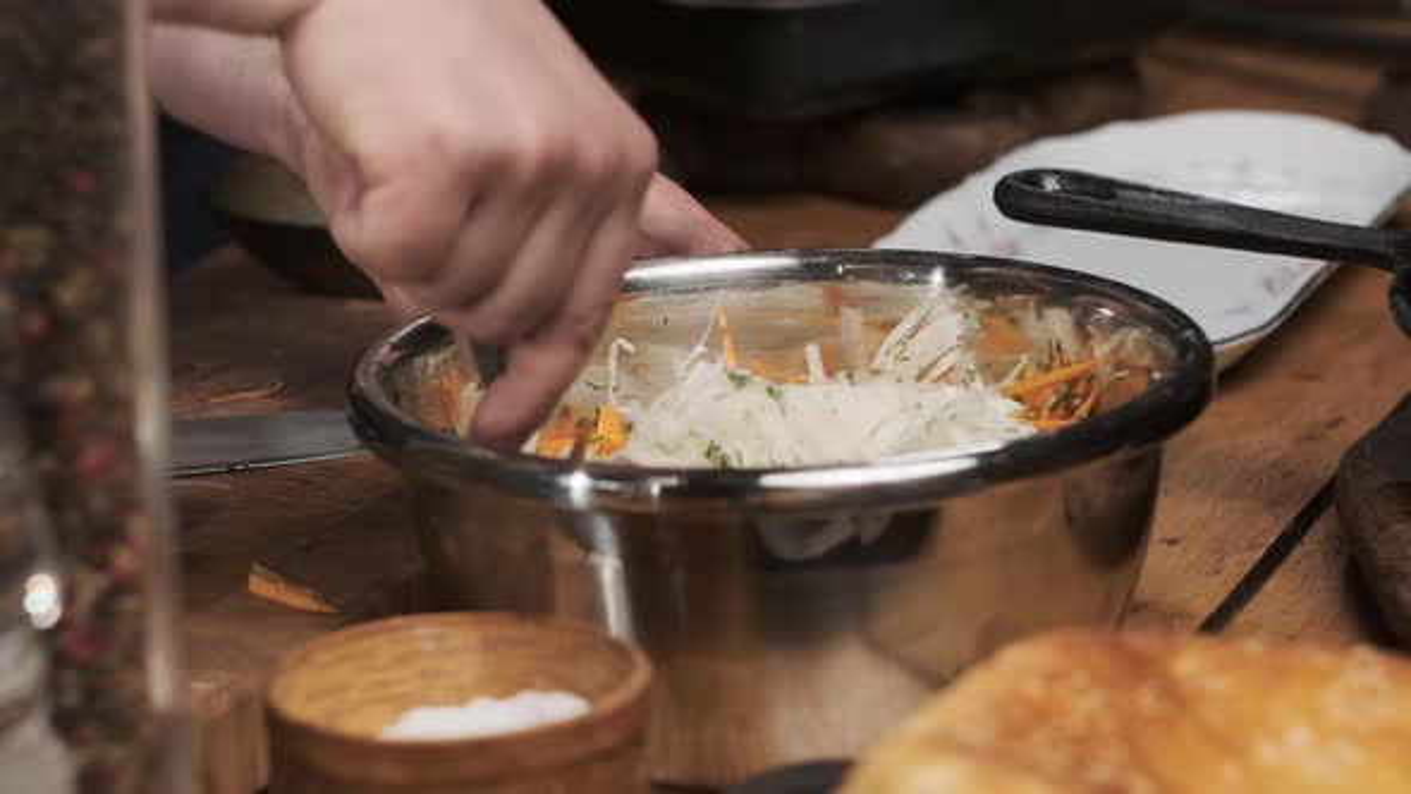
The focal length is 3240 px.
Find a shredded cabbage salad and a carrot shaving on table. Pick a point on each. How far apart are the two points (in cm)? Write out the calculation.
Shredded cabbage salad: at (826, 400), depth ≈ 84.2 cm
Carrot shaving on table: at (285, 591), depth ≈ 86.3 cm
Offset across the image ≈ 15.2 cm
Depth offset = 86.3 − 84.2 = 2.1 cm
Straight-line distance = √(offset across the image² + depth offset²) = √(15.2² + 2.1²) = 15.3 cm
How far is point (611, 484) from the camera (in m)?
0.73
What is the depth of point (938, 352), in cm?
88.9
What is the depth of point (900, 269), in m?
0.90
